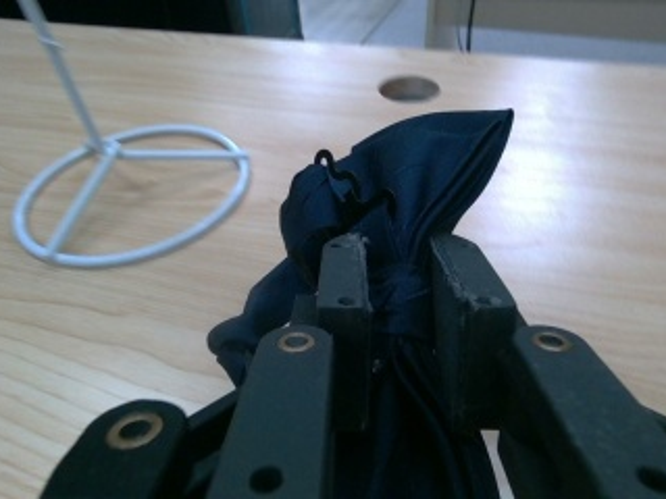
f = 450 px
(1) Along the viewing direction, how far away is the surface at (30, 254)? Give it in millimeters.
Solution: 251 mm
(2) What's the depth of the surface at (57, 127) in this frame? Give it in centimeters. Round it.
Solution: 35 cm
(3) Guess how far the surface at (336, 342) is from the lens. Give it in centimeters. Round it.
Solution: 8 cm
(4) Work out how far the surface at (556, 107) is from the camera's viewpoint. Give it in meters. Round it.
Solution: 0.33 m
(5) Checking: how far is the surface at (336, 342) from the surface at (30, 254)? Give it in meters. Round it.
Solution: 0.24 m
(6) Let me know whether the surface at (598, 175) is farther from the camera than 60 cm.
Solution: no
